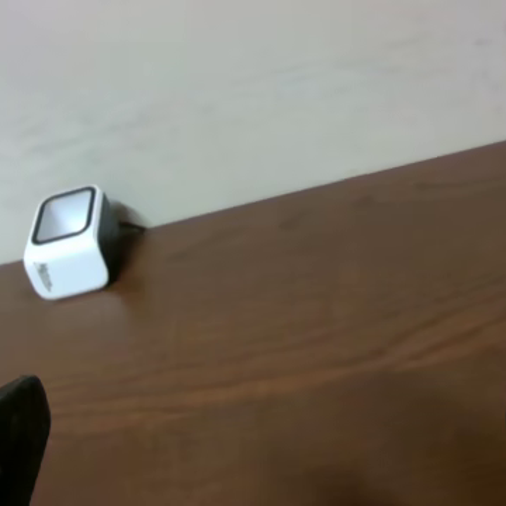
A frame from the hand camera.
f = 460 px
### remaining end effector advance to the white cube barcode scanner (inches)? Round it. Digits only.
14

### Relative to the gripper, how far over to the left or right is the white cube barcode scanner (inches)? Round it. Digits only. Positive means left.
8

